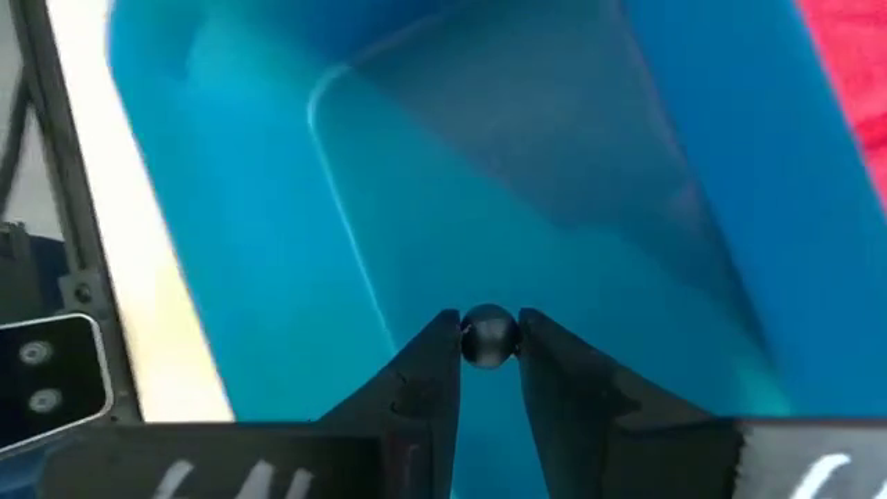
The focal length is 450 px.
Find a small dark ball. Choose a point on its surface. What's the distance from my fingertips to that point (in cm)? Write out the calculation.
Where the fingertips would meet: at (495, 326), depth ≈ 10.9 cm
Small dark ball: at (485, 336), depth ≈ 9.8 cm
Ahead = object depth - fingertip depth = 9.8 - 10.9 = -1.1 cm
Right of the fingertips ≈ -0.3 cm
Down from the fingertips ≈ 0.0 cm
Distance = √(ahead² + right² + down²) = √((-1.1)² + (-0.3)² + 0.0²) = 1.1 cm
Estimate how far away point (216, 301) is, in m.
0.105
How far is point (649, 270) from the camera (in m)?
0.136
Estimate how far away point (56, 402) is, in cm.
16.8
